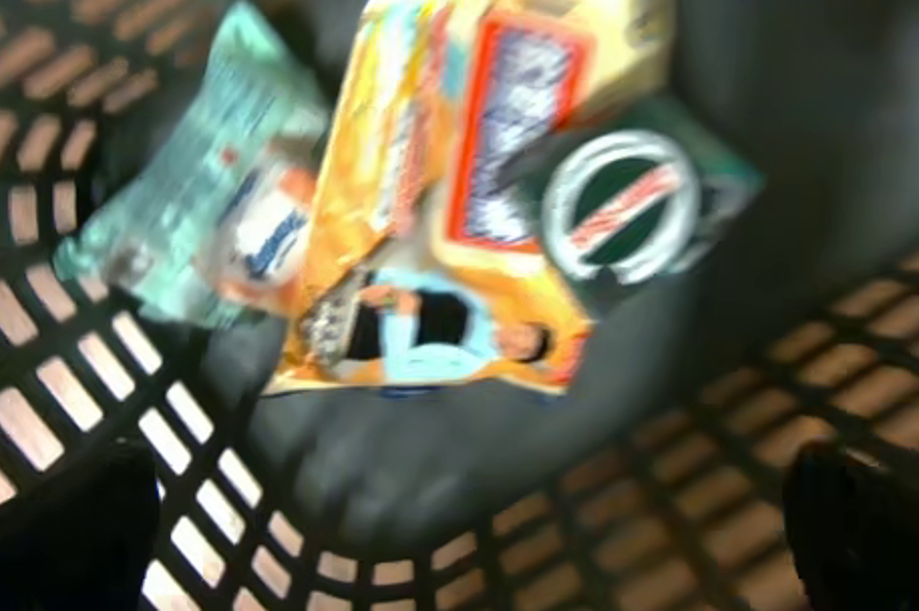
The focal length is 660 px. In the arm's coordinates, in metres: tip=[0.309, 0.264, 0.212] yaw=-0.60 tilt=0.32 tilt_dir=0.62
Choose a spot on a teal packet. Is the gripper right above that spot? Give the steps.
Teal packet: pixel (256, 107)
Where the gripper would land: (416, 284)
Offset right in the picture: about -0.056 m
Offset up in the picture: about 0.061 m
Picture right, in the arm's axes = (cos(yaw), sin(yaw)) = (cos(-0.60), sin(-0.60)) = (0.825, -0.565)
Picture up, in the arm's axes = (-sin(yaw), cos(yaw)) = (0.565, 0.825)
Move = offset right * picture right + offset up * picture up = -0.056 * (0.825, -0.565) + 0.061 * (0.565, 0.825) = (-0.012, 0.082) m
Goal = tip + move = (0.309, 0.264) + (-0.012, 0.082) = (0.297, 0.346) m
Distance to move = sqrt((-0.012)^2 + 0.082^2) = 0.083 m
Lined up (within 0.02 m)? 0.083 >= 0.02, so no
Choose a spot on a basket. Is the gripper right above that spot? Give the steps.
Basket: pixel (891, 49)
Where the gripper would land: (416, 284)
Offset right in the picture: about 0.214 m
Offset up in the picture: about 0.094 m
Picture right, in the arm's axes = (cos(yaw), sin(yaw)) = (cos(-0.60), sin(-0.60)) = (0.825, -0.565)
Picture up, in the arm's axes = (-sin(yaw), cos(yaw)) = (0.565, 0.825)
Move = offset right * picture right + offset up * picture up = 0.214 * (0.825, -0.565) + 0.094 * (0.565, 0.825) = (0.230, -0.043) m
Goal = tip + move = (0.309, 0.264) + (0.230, -0.043) = (0.539, 0.221) m
Distance to move = sqrt(0.230^2 + (-0.043)^2) = 0.234 m
Lined up (within 0.02 m)? 0.234 >= 0.02, so no
